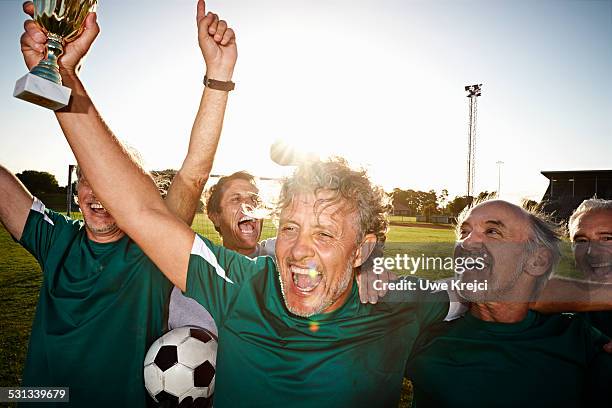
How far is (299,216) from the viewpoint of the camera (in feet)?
7.08

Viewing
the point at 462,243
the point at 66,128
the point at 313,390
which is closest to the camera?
the point at 66,128

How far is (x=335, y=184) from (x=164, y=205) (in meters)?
0.91

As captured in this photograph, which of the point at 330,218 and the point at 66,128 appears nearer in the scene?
the point at 66,128

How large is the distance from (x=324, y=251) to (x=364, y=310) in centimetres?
39

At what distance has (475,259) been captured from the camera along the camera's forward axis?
8.89 ft

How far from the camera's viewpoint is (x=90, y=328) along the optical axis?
2.41m

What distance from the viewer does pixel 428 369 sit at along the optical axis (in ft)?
7.59

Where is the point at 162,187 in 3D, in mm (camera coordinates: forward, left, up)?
(3865, 1413, 163)

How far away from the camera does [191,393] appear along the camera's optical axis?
9.23ft

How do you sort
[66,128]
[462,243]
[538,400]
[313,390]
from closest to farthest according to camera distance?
[66,128] → [313,390] → [538,400] → [462,243]

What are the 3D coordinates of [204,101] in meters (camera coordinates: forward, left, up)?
(1.91, 0.50, 0.50)

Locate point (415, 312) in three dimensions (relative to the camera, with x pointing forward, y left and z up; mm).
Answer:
(2324, -648, -643)

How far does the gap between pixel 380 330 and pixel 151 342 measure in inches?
59.6

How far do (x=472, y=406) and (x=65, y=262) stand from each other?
2704 mm

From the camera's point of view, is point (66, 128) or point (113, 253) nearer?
point (66, 128)

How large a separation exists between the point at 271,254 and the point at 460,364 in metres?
2.62

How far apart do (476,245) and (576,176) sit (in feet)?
183

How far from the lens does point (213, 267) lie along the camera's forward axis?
6.59 feet

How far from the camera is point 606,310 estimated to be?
2.60m

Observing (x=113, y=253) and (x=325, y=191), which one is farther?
(x=113, y=253)

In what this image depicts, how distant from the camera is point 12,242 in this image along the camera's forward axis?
19.5 metres

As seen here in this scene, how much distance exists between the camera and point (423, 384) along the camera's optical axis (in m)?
2.31
